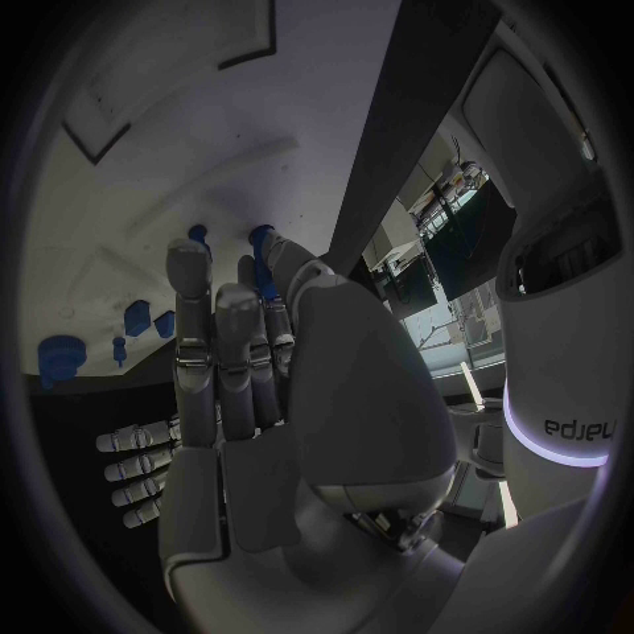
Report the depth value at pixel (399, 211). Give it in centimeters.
147.5

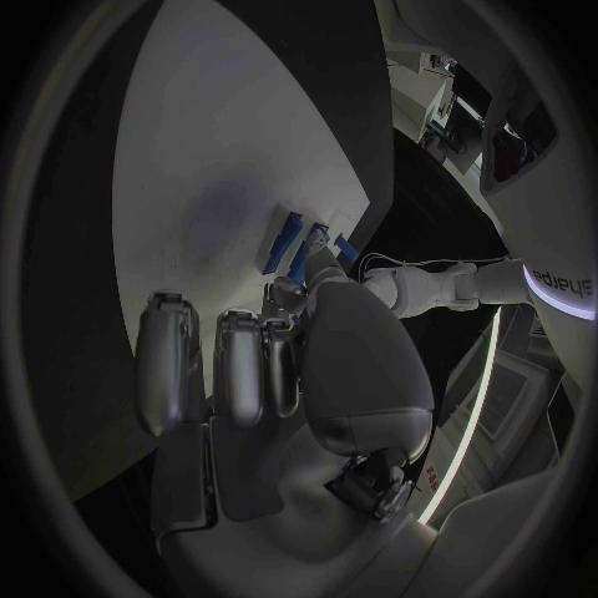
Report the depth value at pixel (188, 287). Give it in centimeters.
10.9

